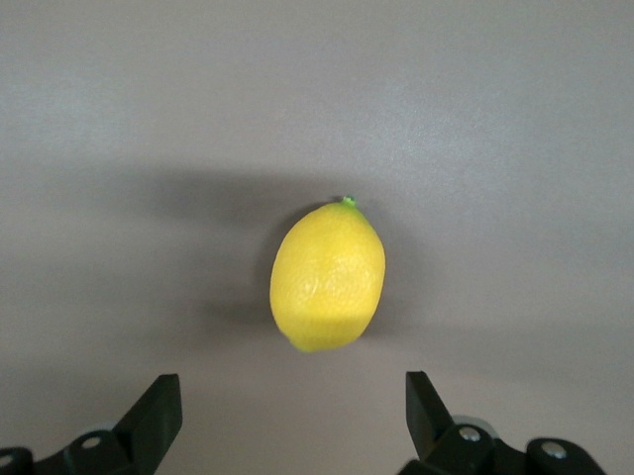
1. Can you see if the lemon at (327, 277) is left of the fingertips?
No.
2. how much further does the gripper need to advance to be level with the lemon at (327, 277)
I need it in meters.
About 0.052 meters.
